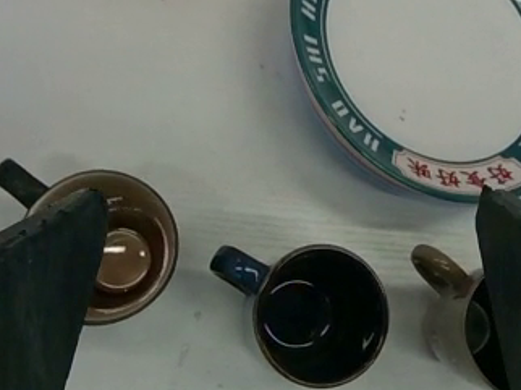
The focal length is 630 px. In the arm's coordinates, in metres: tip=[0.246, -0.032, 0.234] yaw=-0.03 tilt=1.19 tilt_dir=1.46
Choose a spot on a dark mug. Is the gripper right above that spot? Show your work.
Dark mug: pixel (319, 303)
Where the gripper would land: (230, 306)
Error right in the image ≈ 0.049 m
Error up in the image ≈ 0.001 m
Image right, in the arm's axes = (cos(yaw), sin(yaw)) = (cos(-0.03), sin(-0.03)) = (1.000, -0.030)
Image up, in the arm's axes = (-sin(yaw), cos(yaw)) = (0.030, 1.000)
Move = error right × image right + error up × image up = 0.049 × (1.000, -0.030) + 0.001 × (0.030, 1.000) = (0.049, 0.000) m
Target = tip + move = (0.246, -0.032) + (0.049, 0.000) = (0.295, -0.032) m
Distance to move = √(0.049² + 0.000²) = 0.049 m
Lined up (within 0.02 m)? 0.049 ≥ 0.02, so no
